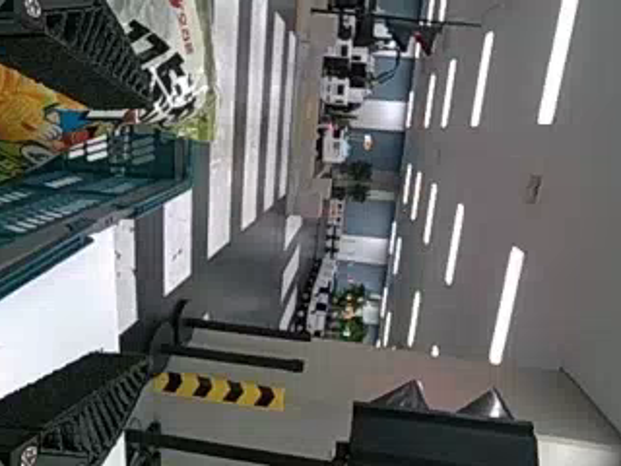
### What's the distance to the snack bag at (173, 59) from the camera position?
333 mm

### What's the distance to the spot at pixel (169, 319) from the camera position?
2671 mm

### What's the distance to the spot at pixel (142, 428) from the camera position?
2420 mm

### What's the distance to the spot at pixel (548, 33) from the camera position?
3924 mm

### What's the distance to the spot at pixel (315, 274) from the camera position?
12244 mm

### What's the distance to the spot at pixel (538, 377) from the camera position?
2888 mm

